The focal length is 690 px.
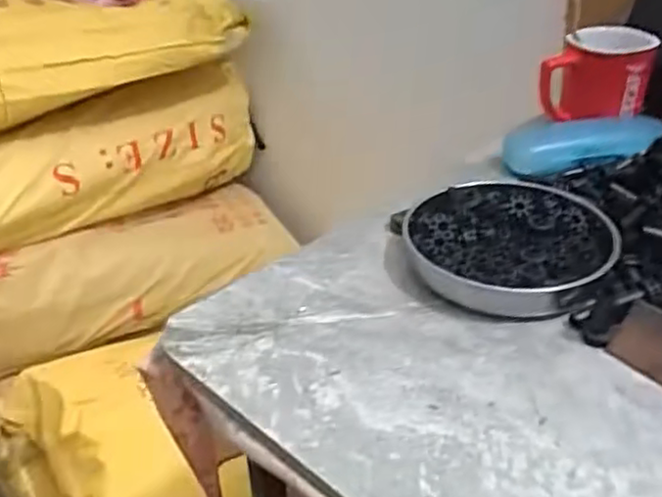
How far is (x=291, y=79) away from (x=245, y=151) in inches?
6.69

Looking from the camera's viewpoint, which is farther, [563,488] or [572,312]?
[572,312]

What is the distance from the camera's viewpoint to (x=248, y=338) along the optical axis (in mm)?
431

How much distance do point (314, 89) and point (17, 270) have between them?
609 mm

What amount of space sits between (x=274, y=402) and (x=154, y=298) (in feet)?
2.804

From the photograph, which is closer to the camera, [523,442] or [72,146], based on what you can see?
[523,442]

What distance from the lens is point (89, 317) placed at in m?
1.130

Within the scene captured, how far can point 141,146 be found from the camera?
45.57 inches

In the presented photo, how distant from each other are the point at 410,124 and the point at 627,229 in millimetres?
875

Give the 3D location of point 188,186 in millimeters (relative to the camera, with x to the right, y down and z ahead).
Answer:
(-268, -117, 1297)

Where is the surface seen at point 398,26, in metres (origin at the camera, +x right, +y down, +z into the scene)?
(0.106, -0.352, 1.094)

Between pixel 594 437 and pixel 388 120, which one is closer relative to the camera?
pixel 594 437

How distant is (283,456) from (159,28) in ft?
3.005

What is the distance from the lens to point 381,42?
1.141 m

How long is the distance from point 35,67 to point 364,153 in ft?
2.127

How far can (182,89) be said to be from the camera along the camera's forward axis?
1175 mm

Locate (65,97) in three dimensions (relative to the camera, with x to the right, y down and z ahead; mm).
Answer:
(-396, -225, 1026)

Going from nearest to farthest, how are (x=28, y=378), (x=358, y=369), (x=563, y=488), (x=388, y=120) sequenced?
(x=563, y=488), (x=358, y=369), (x=28, y=378), (x=388, y=120)

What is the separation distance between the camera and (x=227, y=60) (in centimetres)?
122.5

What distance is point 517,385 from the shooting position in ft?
1.285

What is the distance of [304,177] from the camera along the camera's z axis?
1.475 meters

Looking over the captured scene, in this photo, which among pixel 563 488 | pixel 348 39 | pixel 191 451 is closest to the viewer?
pixel 563 488

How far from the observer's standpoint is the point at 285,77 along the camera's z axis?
4.180 feet
